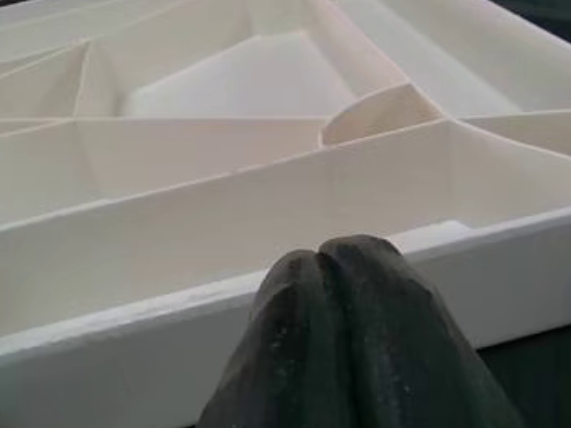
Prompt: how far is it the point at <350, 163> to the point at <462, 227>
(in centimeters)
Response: 3.4 cm

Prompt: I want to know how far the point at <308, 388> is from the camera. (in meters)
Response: 0.064 m

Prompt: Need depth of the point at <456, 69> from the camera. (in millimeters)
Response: 268 mm

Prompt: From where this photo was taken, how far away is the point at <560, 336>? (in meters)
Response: 0.148 m

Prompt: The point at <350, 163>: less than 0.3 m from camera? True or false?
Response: true

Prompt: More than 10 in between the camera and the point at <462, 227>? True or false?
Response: false

